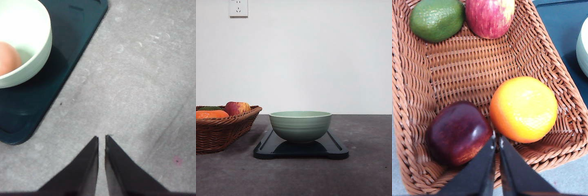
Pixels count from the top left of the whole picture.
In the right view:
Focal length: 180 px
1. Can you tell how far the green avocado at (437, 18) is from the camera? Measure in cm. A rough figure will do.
About 25 cm.
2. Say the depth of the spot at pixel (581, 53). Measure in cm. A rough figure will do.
About 26 cm.
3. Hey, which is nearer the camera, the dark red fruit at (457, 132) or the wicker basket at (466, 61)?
The dark red fruit.
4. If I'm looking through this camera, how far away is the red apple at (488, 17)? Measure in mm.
About 247 mm.
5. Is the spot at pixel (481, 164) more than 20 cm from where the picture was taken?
No.
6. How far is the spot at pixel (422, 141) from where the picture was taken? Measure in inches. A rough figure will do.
About 8 in.
